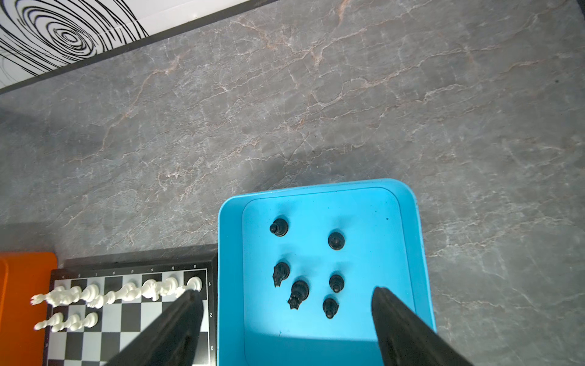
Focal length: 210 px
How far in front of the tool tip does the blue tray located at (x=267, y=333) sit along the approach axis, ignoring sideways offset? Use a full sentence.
Ignoring sideways offset, the blue tray located at (x=267, y=333) is ahead of the fingertips along the tool axis by 2.8 inches.

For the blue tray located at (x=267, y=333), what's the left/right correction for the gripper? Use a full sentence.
The side offset from the fingertips to the blue tray located at (x=267, y=333) works out to 0.7 inches left.

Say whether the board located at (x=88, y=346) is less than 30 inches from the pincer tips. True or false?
true

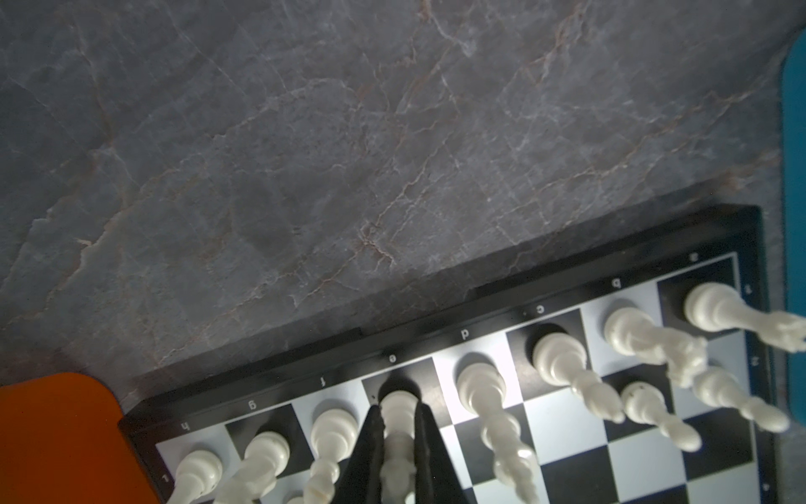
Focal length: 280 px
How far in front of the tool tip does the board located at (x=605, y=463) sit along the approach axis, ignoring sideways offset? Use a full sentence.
Ignoring sideways offset, the board located at (x=605, y=463) is ahead of the fingertips along the tool axis by 0.5 inches.

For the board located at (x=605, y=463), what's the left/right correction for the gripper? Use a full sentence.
The side offset from the fingertips to the board located at (x=605, y=463) works out to 3.7 inches right.

